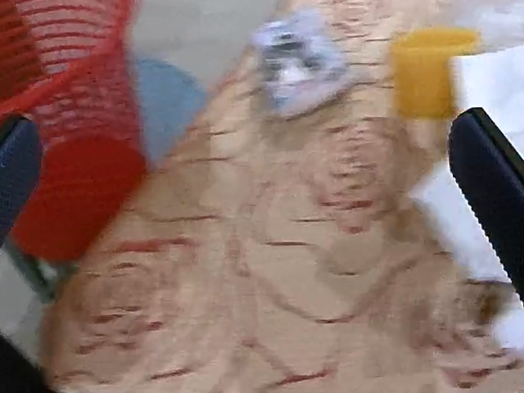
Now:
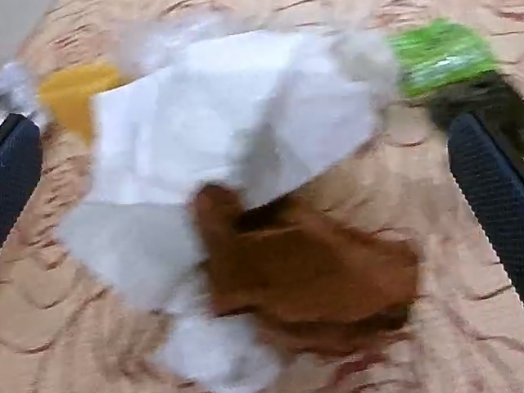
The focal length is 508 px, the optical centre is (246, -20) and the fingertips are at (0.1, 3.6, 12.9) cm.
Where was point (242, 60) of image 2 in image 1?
out of view
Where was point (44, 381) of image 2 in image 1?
[343, 353]
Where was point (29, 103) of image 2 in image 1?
[333, 56]
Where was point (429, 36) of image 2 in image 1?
out of view
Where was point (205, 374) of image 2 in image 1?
[520, 344]
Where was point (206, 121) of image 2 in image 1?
out of view
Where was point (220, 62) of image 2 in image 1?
out of view
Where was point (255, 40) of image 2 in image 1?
out of view
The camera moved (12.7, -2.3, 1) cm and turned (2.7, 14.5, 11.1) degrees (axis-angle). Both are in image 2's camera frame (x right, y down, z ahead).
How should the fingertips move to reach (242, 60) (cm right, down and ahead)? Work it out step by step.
Same point in image 1: out of view, so can't triangulate
Depth ≈ 21.8 cm
Right of the camera = (x − centre x) × depth ÷ focal length = (242 − 246) × 21.8 ÷ 508 = -0.2 cm
Down from the camera = (y − centre y) × depth ÷ focal length = (60 − (-20)) × 21.8 ÷ 508 = 3.4 cm
From the fingertips = (right, down, depth) − fingertips = (-0.2, 3.4, 21.8) − (0.1, 3.6, 12.9) = (-0.3, -0.2, 8.9) cm
Between the fingers? no
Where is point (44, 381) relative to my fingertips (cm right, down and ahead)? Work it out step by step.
Same point in image 1: (343, 353)
Lens distortion: too large to triangulate
Depth ≈ 17.0 cm
Right of the camera ≈ -9.6 cm
Down from the camera ≈ 19.1 cm
From the fingertips = (right, down, depth) − fingertips = (-9.6, 19.1, 17.0) − (0.1, 3.6, 12.9) = (-9.7, 15.5, 4.1) cm
Between the fingers? no
